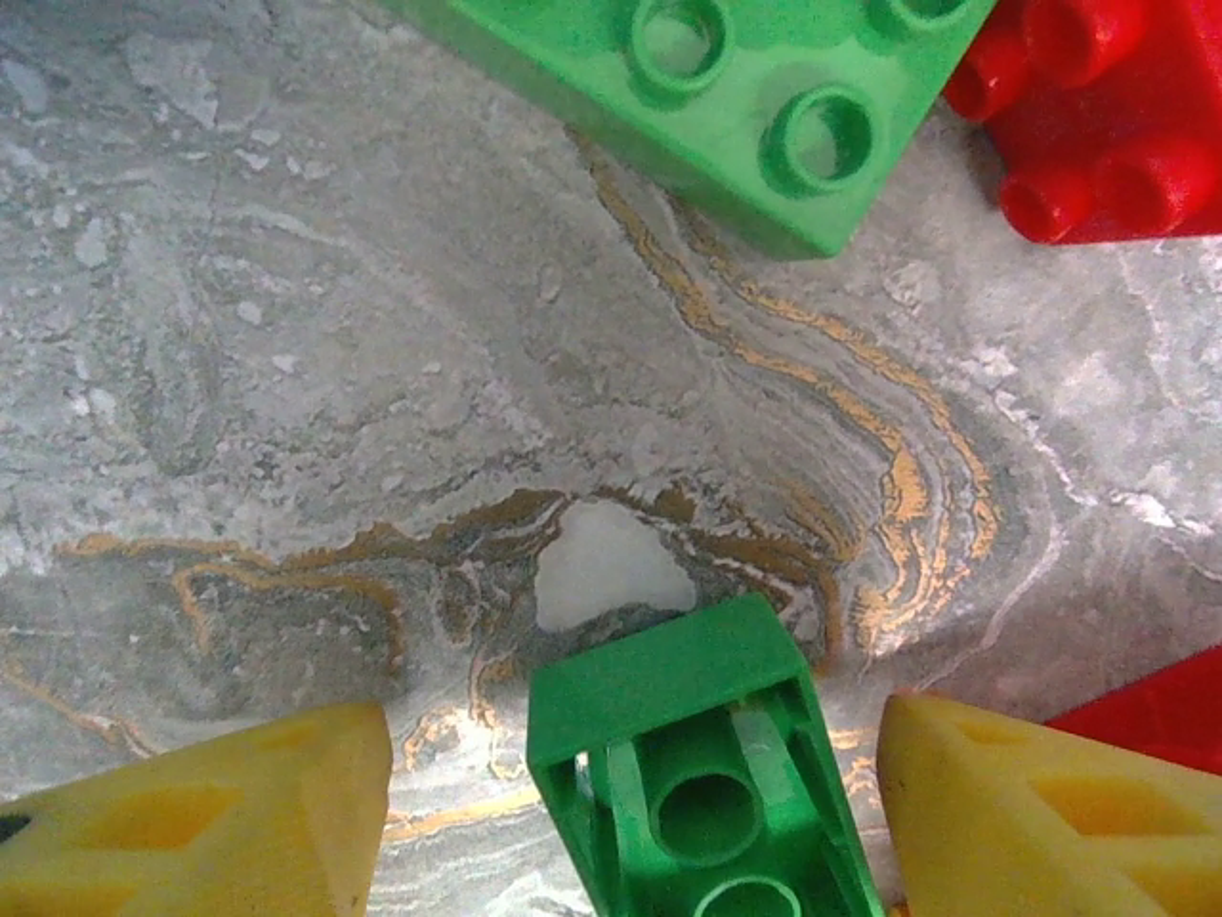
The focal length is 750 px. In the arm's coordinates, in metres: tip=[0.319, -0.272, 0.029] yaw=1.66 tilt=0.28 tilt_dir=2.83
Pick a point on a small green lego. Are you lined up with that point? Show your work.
Small green lego: pixel (697, 782)
Spot straight below the gripper: (630, 741)
Offset right in the image ≈ 0.008 m
Offset up in the image ≈ -0.003 m
Image right, in the arm's axes = (cos(yaw), sin(yaw)) = (cos(1.66), sin(1.66)) = (-0.089, 0.996)
Image up, in the arm's axes = (-sin(yaw), cos(yaw)) = (-0.996, -0.089)
Move = offset right * image right + offset up * image up = 0.008 * (-0.089, 0.996) + (-0.003) * (-0.996, -0.089) = (0.002, 0.008) m
Goal = tip + move = (0.319, -0.272) + (0.002, 0.008) = (0.321, -0.264) m
Distance to move = sqrt(0.002^2 + 0.008^2) = 0.008 m
Lined up (within 0.02 m)? 0.008 < 0.02, so yes
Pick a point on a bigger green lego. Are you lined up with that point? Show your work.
Bigger green lego: pixel (745, 79)
Spot straight below the gripper: (630, 741)
Offset right in the image ≈ 0.009 m
Offset up in the image ≈ 0.074 m
Image right, in the arm's axes = (cos(yaw), sin(yaw)) = (cos(1.66), sin(1.66)) = (-0.089, 0.996)
Image up, in the arm's axes = (-sin(yaw), cos(yaw)) = (-0.996, -0.089)
Move = offset right * image right + offset up * image up = 0.009 * (-0.089, 0.996) + 0.074 * (-0.996, -0.089) = (-0.075, 0.002) m
Goal = tip + move = (0.319, -0.272) + (-0.075, 0.002) = (0.244, -0.270) m
Distance to move = sqrt((-0.075)^2 + 0.002^2) = 0.075 m
Lined up (within 0.02 m)? 0.075 >= 0.02, so no
